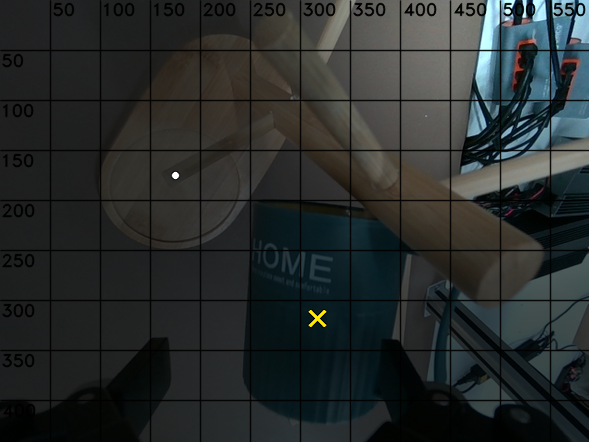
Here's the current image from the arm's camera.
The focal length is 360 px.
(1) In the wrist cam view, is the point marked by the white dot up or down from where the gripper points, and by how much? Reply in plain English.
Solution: The TCP, moving up or down in the tool frame to center on the point marked by the white dot, needs to go 8.7 cm up.
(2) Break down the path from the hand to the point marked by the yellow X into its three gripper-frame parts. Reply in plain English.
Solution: The end effector reaches the point marked by the yellow X with its fingertips after moving 1.9 cm to the right, 2.3 cm up and 1.0 cm back.
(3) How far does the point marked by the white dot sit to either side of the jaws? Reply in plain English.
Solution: In the left-right direction, the point marked by the white dot is displaced from the claw by 5.8 cm to the left.
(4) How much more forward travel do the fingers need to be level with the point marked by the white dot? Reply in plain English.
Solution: In the pointing direction, the distance still to close between the jaws and the point marked by the white dot is 4.3 cm.
